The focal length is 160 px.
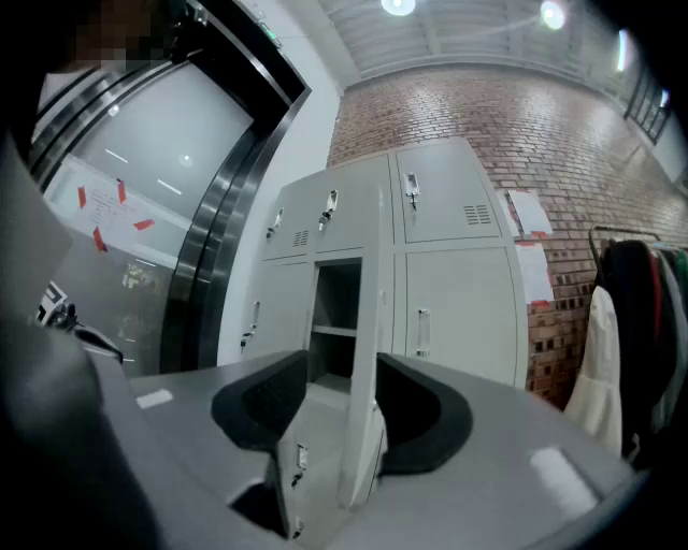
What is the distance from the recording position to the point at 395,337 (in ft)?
1.181

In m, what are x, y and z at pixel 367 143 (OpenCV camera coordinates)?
(0.195, -1.153, 1.210)

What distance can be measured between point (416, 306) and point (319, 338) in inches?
13.13

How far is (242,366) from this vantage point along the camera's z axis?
6.5 centimetres

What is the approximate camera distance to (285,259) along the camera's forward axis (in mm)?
597

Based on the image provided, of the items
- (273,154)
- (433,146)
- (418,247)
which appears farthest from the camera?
(273,154)

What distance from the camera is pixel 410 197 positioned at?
0.454 m

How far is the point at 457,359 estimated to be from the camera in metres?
0.287

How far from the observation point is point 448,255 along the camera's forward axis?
36.1 cm

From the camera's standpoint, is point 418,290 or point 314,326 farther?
point 314,326

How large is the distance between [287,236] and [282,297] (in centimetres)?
24.8

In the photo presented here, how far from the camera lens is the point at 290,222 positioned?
0.651 m

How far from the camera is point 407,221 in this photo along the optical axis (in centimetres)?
43.5

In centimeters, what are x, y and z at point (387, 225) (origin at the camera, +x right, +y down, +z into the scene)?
(12.5, -14.2, 45.9)

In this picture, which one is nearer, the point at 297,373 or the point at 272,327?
the point at 297,373

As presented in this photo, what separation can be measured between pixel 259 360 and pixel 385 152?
2.463ft

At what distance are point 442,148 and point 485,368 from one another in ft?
2.269
